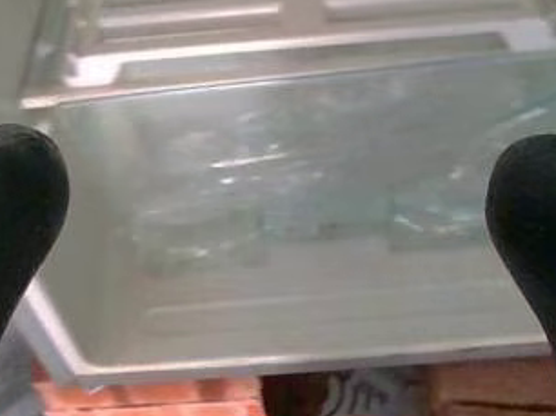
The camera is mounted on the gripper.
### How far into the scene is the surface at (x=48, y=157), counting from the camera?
~10.0cm

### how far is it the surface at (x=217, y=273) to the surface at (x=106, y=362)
~11.4cm

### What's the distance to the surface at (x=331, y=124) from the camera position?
~51.3cm

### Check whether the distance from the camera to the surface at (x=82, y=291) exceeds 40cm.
yes

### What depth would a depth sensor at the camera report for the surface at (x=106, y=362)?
~59.0cm

